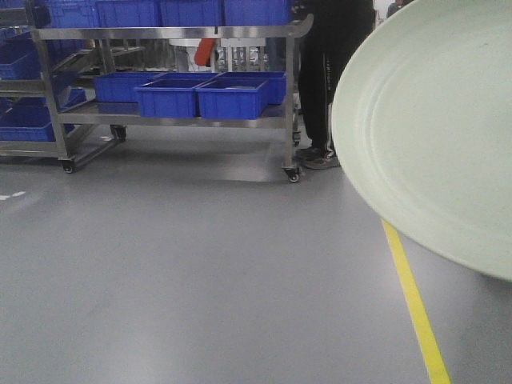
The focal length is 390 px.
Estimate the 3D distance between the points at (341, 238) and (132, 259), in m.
0.925
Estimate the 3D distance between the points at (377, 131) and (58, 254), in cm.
177.5
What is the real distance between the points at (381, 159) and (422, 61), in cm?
9.1
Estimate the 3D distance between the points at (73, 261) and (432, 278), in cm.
146.8
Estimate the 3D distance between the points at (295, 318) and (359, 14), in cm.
169.9
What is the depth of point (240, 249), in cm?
176.1
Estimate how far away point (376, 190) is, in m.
0.243
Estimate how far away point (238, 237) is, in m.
1.867
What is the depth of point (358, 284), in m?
1.495
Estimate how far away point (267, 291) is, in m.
1.486
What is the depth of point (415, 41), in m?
0.296
